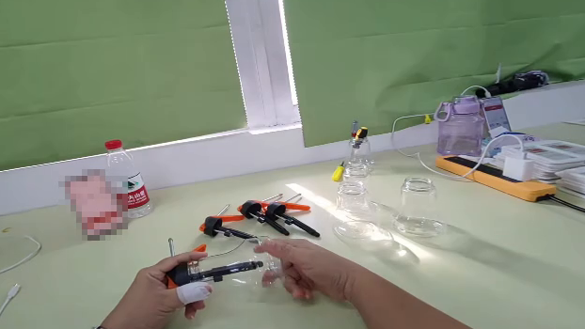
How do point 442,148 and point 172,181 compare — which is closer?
point 172,181

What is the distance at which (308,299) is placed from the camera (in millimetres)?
411

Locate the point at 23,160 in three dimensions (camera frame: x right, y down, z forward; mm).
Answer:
(-644, -5, 630)

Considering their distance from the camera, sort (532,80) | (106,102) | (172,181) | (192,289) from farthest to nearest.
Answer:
(532,80) > (172,181) > (106,102) > (192,289)

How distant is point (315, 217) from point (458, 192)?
10.86 inches

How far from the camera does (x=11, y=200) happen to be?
613 mm

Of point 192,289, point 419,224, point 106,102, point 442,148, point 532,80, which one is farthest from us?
point 532,80

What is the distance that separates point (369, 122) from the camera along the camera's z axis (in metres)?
0.887

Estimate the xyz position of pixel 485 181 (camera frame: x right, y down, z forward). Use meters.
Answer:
(0.377, 0.039, 0.693)

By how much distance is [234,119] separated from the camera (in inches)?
29.83

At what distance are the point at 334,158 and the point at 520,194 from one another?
0.402m

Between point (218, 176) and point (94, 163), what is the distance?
336 millimetres

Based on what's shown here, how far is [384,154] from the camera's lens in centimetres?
95.2

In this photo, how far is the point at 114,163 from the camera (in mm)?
576

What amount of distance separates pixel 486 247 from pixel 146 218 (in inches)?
23.84

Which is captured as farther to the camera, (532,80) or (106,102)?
(532,80)

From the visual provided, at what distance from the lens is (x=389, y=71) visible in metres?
0.859

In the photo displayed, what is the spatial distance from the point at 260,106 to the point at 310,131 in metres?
0.170

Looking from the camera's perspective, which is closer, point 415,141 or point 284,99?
point 284,99

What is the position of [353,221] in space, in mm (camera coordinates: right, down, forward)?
(103, 131, 597)

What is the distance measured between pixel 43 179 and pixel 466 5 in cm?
123.8

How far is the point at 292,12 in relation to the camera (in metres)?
0.666

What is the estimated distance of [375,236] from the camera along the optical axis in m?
0.555
